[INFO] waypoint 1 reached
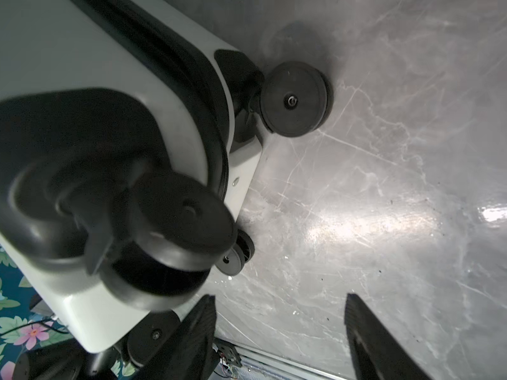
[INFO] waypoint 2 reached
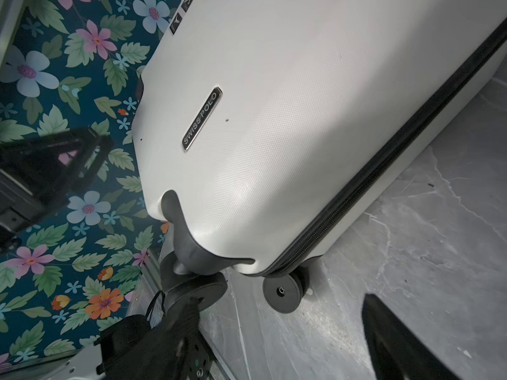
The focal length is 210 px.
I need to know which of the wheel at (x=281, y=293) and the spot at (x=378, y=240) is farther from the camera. When the wheel at (x=281, y=293) and the spot at (x=378, y=240) are compared by camera distance, the farther is the wheel at (x=281, y=293).
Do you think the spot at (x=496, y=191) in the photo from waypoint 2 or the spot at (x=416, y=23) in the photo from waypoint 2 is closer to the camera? Of the spot at (x=416, y=23) in the photo from waypoint 2 and the spot at (x=496, y=191) in the photo from waypoint 2, the one nearer the lens is the spot at (x=416, y=23) in the photo from waypoint 2.
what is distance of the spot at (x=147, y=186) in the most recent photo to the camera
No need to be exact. The camera depth at the spot at (x=147, y=186) in the most recent photo is 234mm.
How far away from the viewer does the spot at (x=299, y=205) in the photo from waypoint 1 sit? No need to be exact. Seen from the camera, the spot at (x=299, y=205) in the photo from waypoint 1 lies at a depth of 269mm.
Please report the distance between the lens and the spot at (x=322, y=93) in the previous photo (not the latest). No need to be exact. In camera coordinates, the spot at (x=322, y=93) in the previous photo (not the latest) has a depth of 168mm.
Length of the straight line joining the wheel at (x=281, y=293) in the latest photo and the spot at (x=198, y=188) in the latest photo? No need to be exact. The wheel at (x=281, y=293) in the latest photo and the spot at (x=198, y=188) in the latest photo are 210mm apart.
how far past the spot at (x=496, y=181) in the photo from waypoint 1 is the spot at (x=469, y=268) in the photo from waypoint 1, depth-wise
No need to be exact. The spot at (x=469, y=268) in the photo from waypoint 1 is farther from the camera than the spot at (x=496, y=181) in the photo from waypoint 1 by 34mm.
